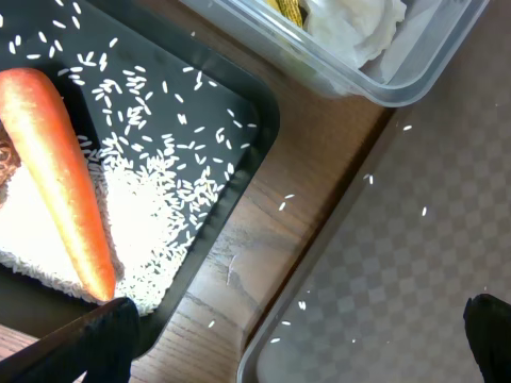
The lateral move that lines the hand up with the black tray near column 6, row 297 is 18 centimetres to the left.
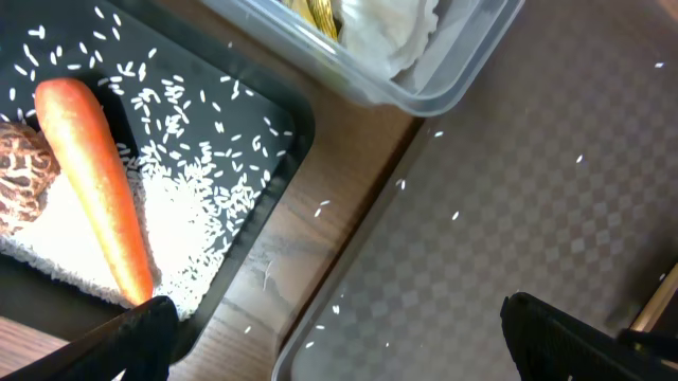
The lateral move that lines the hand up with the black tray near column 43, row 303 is 18 centimetres to the left.
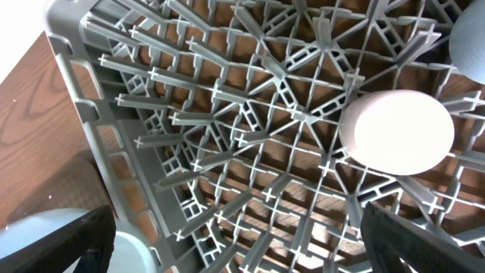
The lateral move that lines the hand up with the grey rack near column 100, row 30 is 20 centimetres to the left.
